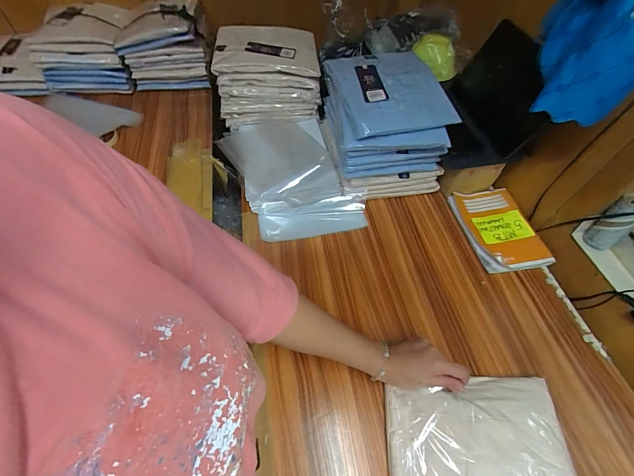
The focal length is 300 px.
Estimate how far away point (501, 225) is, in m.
0.647
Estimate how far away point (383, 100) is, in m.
0.618
